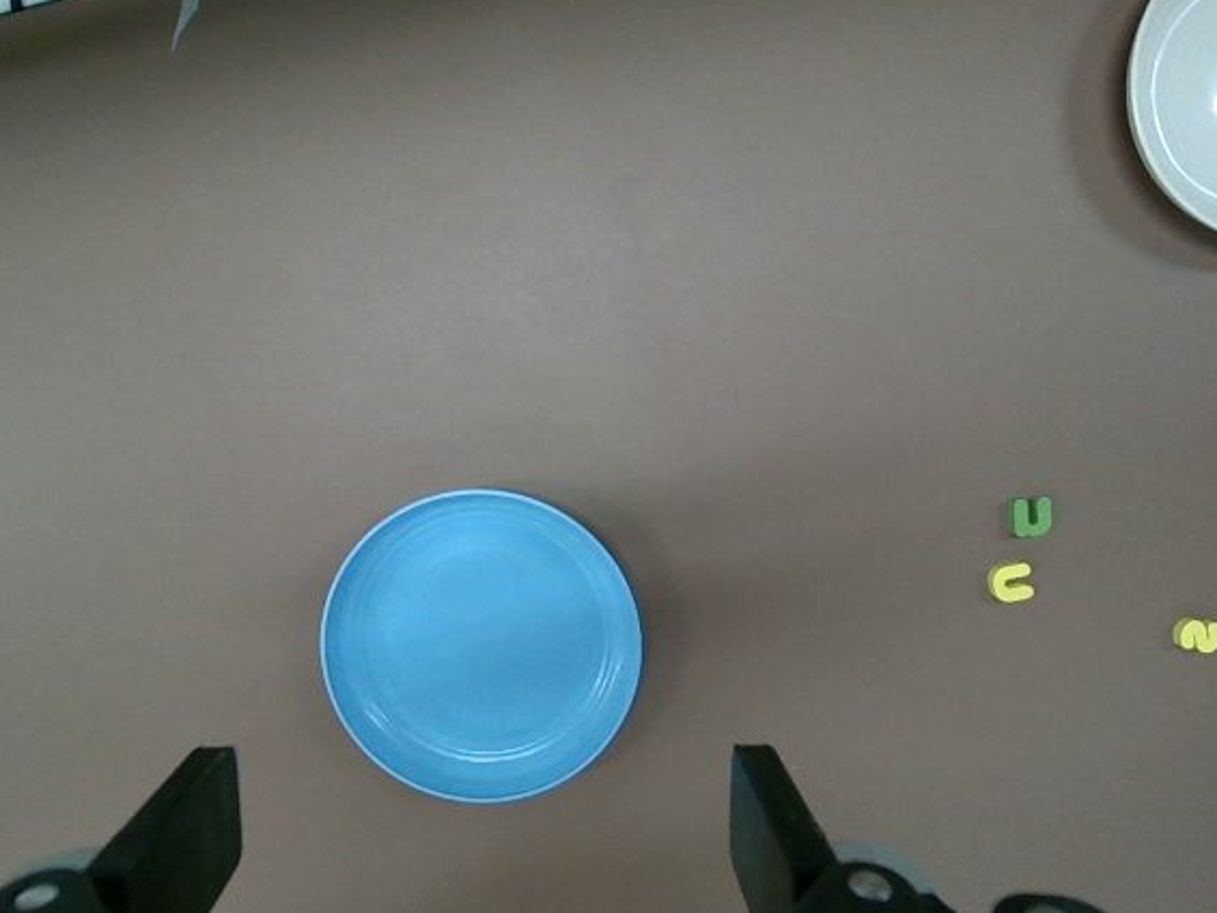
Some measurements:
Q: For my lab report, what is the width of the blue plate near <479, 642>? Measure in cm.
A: about 19.7 cm
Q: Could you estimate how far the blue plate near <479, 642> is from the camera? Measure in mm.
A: about 532 mm
